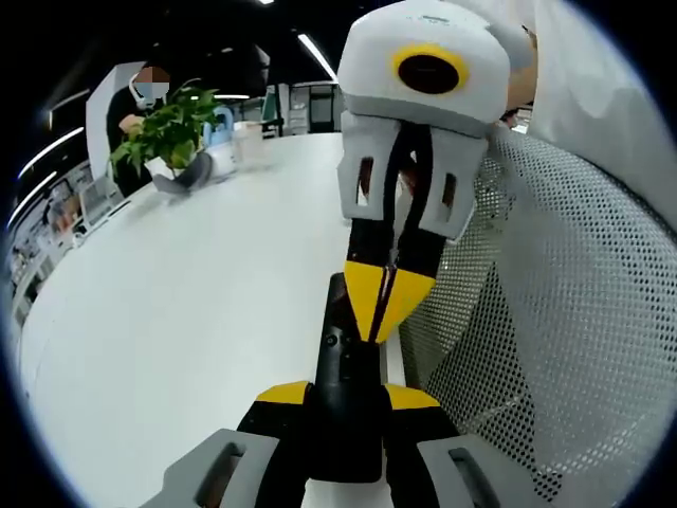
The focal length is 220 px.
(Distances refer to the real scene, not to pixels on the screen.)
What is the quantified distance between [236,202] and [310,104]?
250.24 inches

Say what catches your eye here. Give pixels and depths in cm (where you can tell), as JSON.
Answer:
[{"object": "black remote control", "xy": [341, 365], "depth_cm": 12.8}, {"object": "potted green plant", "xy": [169, 127]}, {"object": "broad white table", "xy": [180, 318], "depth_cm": 16.1}]

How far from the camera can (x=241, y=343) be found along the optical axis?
0.149 metres

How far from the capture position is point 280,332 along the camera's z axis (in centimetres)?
15.8

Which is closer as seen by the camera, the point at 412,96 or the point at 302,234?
the point at 412,96

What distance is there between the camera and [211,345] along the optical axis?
0.144 metres

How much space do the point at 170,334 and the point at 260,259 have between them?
0.122m

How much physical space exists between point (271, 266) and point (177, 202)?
411 mm

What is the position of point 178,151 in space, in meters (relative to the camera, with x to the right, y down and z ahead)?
(-0.441, -0.313, 0.381)

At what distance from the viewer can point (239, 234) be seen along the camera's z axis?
0.264m

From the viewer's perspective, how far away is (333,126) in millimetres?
5145

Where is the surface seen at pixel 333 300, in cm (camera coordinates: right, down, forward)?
(-1.2, 1.9, 16.2)

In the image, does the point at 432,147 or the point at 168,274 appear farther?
the point at 168,274

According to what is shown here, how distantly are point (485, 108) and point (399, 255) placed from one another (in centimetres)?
9.0

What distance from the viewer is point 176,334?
0.146 meters

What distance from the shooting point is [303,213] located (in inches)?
12.01

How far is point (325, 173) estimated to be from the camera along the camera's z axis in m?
0.466
